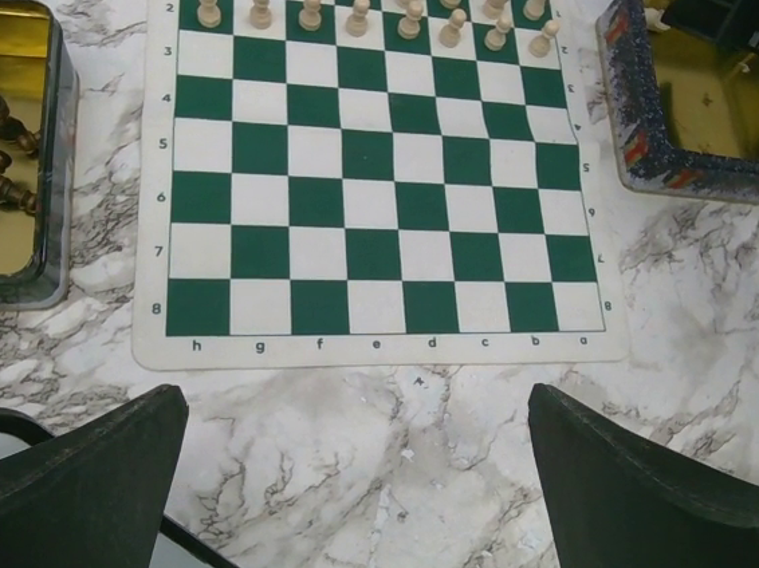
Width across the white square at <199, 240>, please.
I'd put it at 1.4 in.
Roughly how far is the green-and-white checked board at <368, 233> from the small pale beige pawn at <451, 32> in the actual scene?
About 7.2 in.
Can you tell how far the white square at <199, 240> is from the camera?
14.4 in.
